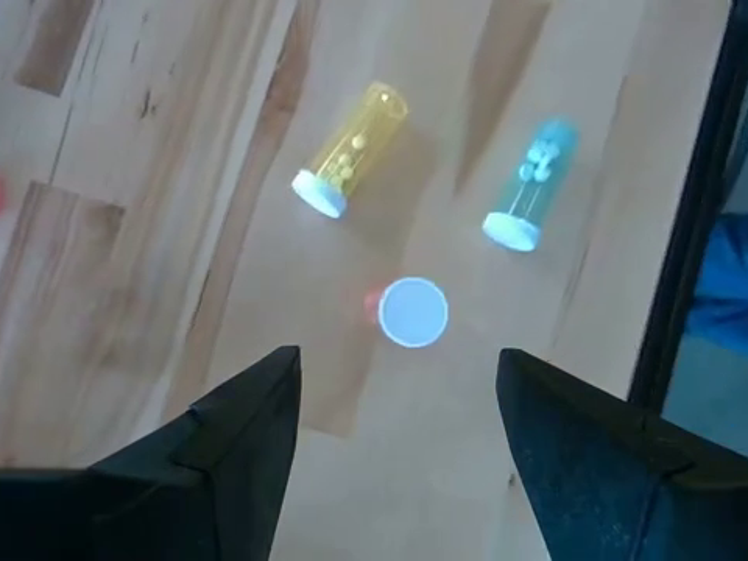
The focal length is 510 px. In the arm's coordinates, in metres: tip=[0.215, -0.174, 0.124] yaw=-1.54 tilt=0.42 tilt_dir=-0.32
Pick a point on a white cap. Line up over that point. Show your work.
White cap: pixel (413, 309)
Going straight down, the gripper lands at: (340, 335)
Gap right in the image ≈ 0.020 m
Gap up in the image ≈ 0.013 m
Image right, in the arm's axes = (cos(yaw), sin(yaw)) = (cos(-1.54), sin(-1.54)) = (0.031, -1.000)
Image up, in the arm's axes = (-sin(yaw), cos(yaw)) = (1.000, 0.031)
Move = gap right × image right + gap up × image up = 0.020 × (0.031, -1.000) + 0.013 × (1.000, 0.031) = (0.014, -0.020) m
Goal = tip + move = (0.215, -0.174) + (0.014, -0.020) = (0.229, -0.194) m
Length of the move = √(0.014² + (-0.020)²) = 0.024 m
Lined up to begin with (within 0.02 m)? 0.024 ≥ 0.02, so no
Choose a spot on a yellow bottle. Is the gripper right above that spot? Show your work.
Yellow bottle: pixel (326, 181)
Going straight down, the gripper lands at: (340, 335)
Gap right in the image ≈ -0.010 m
Gap up in the image ≈ 0.070 m
Image right, in the arm's axes = (cos(yaw), sin(yaw)) = (cos(-1.54), sin(-1.54)) = (0.031, -1.000)
Image up, in the arm's axes = (-sin(yaw), cos(yaw)) = (1.000, 0.031)
Move = gap right × image right + gap up × image up = -0.010 × (0.031, -1.000) + 0.070 × (1.000, 0.031) = (0.070, 0.012) m
Goal = tip + move = (0.215, -0.174) + (0.070, 0.012) = (0.285, -0.162) m
Length of the move = √(0.070² + 0.012²) = 0.071 m
Lined up (within 0.02 m)? 0.071 ≥ 0.02, so no
